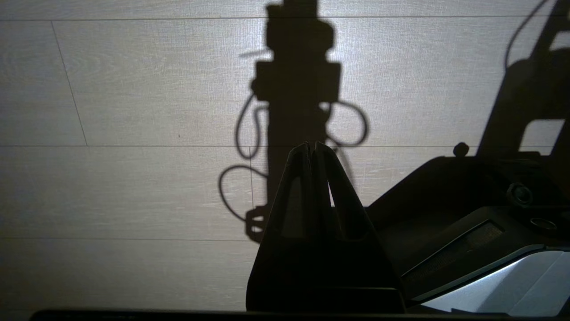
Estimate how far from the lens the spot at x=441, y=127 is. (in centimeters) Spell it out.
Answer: forty-seven centimetres
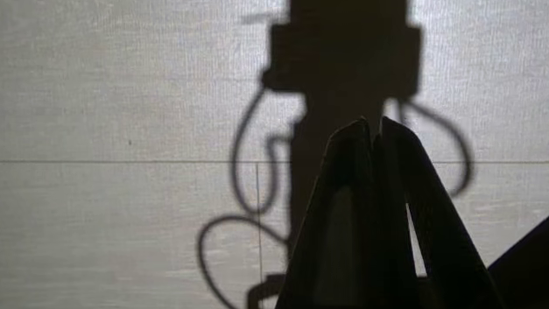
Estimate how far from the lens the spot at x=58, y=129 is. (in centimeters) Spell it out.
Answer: fifty-five centimetres
